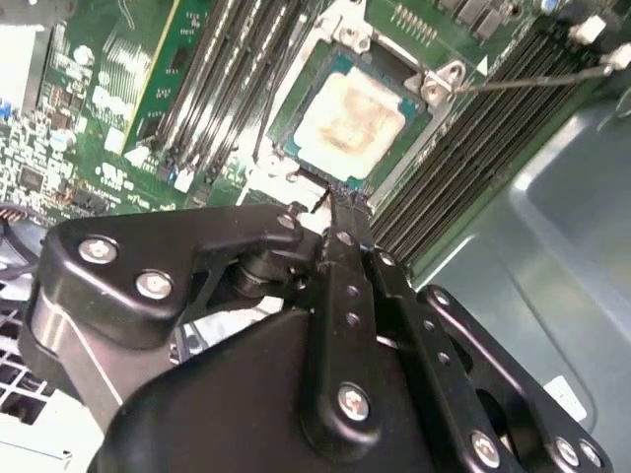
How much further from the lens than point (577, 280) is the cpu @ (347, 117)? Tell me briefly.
Approximately 31 millimetres.

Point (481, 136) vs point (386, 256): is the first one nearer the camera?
no

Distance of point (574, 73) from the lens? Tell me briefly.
The depth is 176 millimetres.

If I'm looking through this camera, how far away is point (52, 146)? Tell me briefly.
Approximately 190 millimetres.

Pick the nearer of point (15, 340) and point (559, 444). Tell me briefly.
It's point (559, 444).

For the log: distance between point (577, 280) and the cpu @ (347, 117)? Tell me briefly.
Approximately 118 millimetres.

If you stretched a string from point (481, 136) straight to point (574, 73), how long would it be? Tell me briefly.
My estimate is 46 millimetres.

